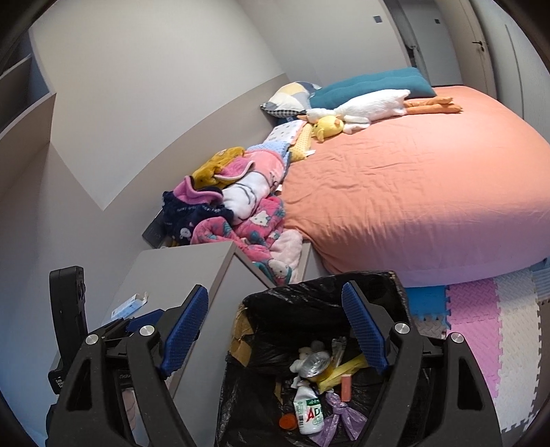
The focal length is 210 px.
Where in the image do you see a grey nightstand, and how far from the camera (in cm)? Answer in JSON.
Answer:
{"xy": [178, 272], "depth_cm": 45.4}

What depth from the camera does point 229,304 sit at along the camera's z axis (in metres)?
0.398

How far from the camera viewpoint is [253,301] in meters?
0.418

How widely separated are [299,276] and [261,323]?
0.270 metres

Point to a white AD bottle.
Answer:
(308, 414)

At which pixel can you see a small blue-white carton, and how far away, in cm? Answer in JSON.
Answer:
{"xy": [130, 305], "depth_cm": 41.7}

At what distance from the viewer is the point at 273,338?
0.457 m

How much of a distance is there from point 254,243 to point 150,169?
0.541m

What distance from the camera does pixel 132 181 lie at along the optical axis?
0.677 metres

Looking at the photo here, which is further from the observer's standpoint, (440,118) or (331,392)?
(440,118)

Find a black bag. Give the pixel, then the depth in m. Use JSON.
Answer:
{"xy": [275, 306], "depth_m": 0.415}

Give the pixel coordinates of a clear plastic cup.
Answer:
(315, 363)

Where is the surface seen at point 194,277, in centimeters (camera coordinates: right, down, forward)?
(-16.7, 11.2, 40.8)

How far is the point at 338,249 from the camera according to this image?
0.756m

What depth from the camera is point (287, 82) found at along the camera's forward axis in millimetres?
2202

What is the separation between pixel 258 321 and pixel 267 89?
1.969 m

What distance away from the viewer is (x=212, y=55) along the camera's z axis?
112.0 centimetres

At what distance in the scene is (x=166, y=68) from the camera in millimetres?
809

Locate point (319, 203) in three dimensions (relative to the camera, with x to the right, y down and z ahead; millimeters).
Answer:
(181, -81, 843)

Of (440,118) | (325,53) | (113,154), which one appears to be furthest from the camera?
(325,53)

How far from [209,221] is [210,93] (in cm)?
96.2

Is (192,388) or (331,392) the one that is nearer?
(192,388)
